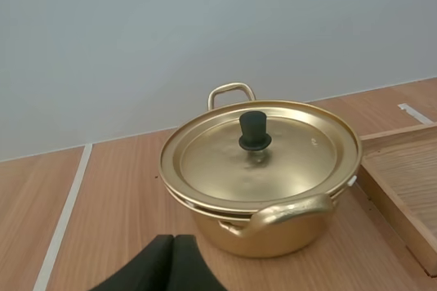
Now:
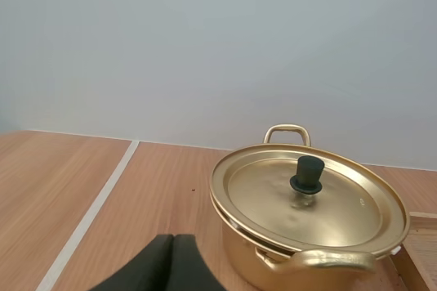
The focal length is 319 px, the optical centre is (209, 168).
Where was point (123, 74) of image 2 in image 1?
[51, 81]
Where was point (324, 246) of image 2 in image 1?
[281, 199]
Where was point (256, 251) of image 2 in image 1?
[220, 223]
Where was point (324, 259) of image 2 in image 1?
[280, 214]
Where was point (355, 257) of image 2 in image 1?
[309, 202]
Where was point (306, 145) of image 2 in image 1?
[250, 99]
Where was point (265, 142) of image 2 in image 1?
[209, 109]
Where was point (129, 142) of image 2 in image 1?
[82, 148]
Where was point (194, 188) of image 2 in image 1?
[157, 175]
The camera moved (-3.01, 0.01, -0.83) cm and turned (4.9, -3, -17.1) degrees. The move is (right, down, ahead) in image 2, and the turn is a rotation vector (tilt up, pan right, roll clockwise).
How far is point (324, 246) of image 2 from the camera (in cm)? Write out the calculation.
In image 1: (281, 199)
Lens distortion: small
Without the rotation = (281, 199) rotated by (-4.9, 3, 17.1) degrees = (283, 250)
Disparity in x = 283 − 324 = -41 px
Pixels from centre = 283 − 209 = 74 px
Depth = (focal length × move right − pixels from centre × move ahead) / disparity = (319 × (-3.01) − 74 × (-0.83)) / (-41) = (-960.19 − (-61.42)) / (-41) = -898.77 / (-41) = 21.9 cm
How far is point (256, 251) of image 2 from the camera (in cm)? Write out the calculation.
In image 1: (220, 223)
Lens distortion: small
Without the rotation = (220, 223) rotated by (-4.9, 3, 17.1) degrees = (216, 255)
Disparity in x = 216 − 256 = -40 px
Pixels from centre = 216 − 209 = 7 px
Depth = (focal length × move right − pixels from centre × move ahead) / disparity = (319 × (-3.01) − 7 × (-0.83)) / (-40) = (-960.19 − (-5.81)) / (-40) = -954.38 / (-40) = 23.9 cm
